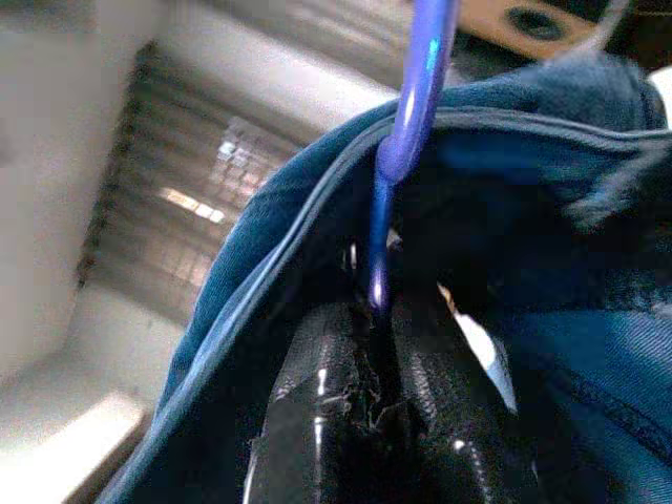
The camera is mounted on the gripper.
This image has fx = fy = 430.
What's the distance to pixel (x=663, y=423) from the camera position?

About 8.9 centimeters from the camera.

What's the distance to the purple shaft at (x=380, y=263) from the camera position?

About 8.2 centimeters from the camera.

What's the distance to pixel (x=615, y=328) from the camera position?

About 9.6 centimeters from the camera.

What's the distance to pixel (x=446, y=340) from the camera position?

About 6.8 centimeters from the camera.

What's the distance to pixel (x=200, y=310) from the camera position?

About 9.4 centimeters from the camera.

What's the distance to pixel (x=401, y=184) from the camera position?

About 7.5 centimeters from the camera.

